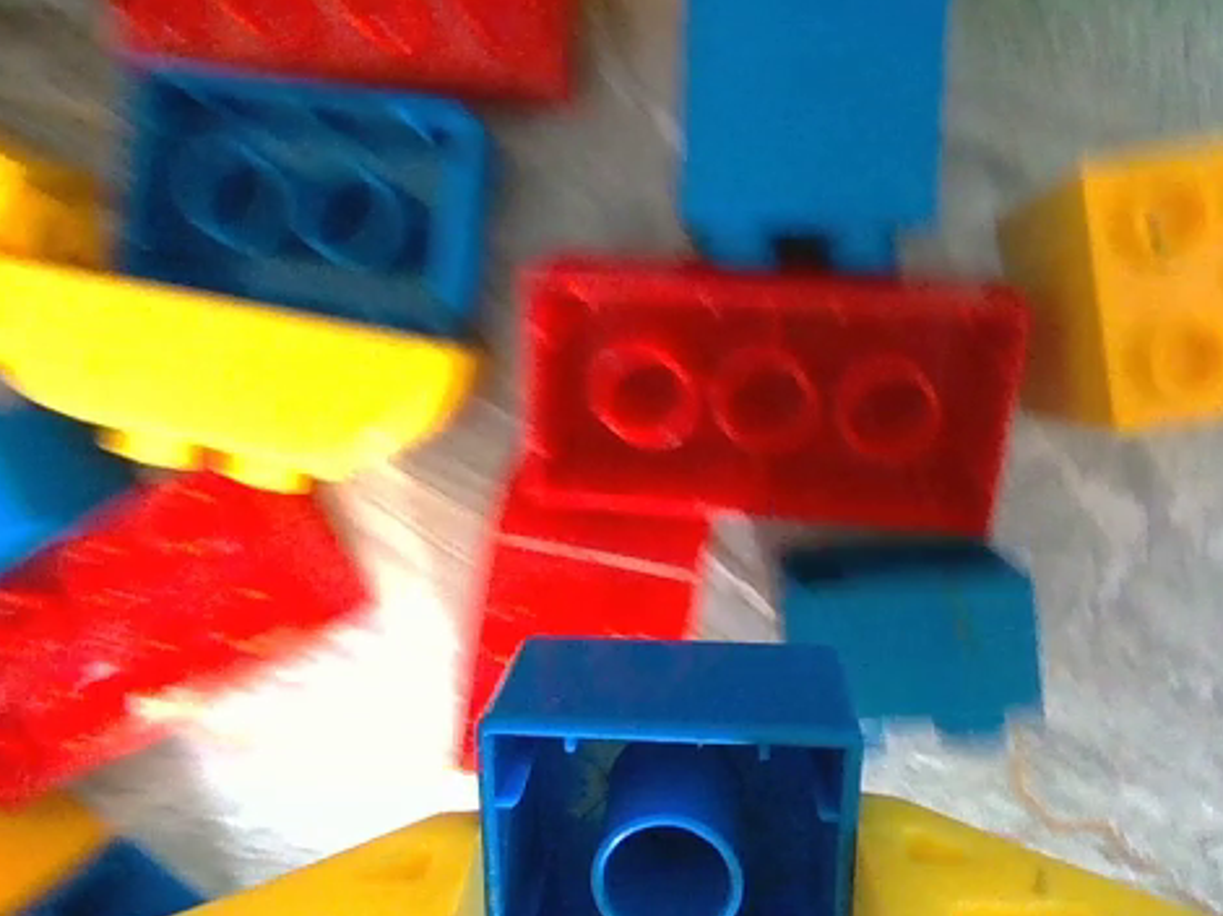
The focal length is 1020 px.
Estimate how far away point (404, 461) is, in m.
0.164
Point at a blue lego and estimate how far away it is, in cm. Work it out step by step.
Pixel: (670, 784)
Edges: (484, 836), (851, 855)
Size in pixels = sqrt((851 - 484)^2 + (855 - 836)^2) = 367 px
Real size: about 2.9 cm
Depth = focal length * real size / size in pixels = 1020 * 2.9 / 367 = 8.1 cm
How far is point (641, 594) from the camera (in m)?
0.145
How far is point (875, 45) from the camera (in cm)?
12.2
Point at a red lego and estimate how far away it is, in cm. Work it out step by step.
Pixel: (469, 16)
Edges: (118, 18), (576, 18)
Size in pixels = 576 - 118 = 458 px
Real size: about 6.3 cm
Depth = focal length * real size / size in pixels = 1020 * 6.3 / 458 = 14.0 cm
